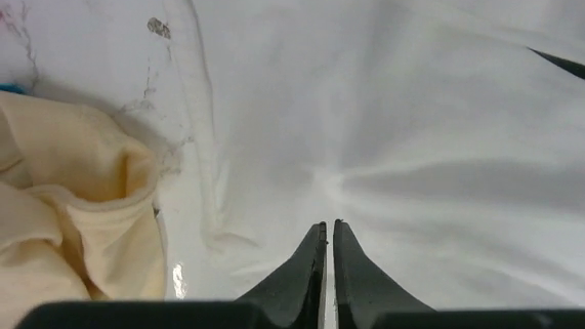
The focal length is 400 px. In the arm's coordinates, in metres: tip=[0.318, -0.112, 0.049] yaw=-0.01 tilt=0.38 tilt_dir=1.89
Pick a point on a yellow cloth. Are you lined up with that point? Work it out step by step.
Yellow cloth: at (80, 238)
Going straight down, the gripper lands at: (340, 185)
Offset right in the image: about -0.109 m
Offset up in the image: about -0.015 m
Image right, in the arm's axes = (cos(yaw), sin(yaw)) = (cos(-0.01), sin(-0.01)) = (1.000, -0.010)
Image up, in the arm's axes = (-sin(yaw), cos(yaw)) = (0.010, 1.000)
Move = offset right * image right + offset up * image up = -0.109 * (1.000, -0.010) + (-0.015) * (0.010, 1.000) = (-0.109, -0.014) m
New position = tip + move = (0.318, -0.112) + (-0.109, -0.014) = (0.209, -0.126) m
Length of the move = sqrt((-0.109)^2 + (-0.014)^2) = 0.110 m
Lined up (within 0.02 m)? 0.110 >= 0.02, so no
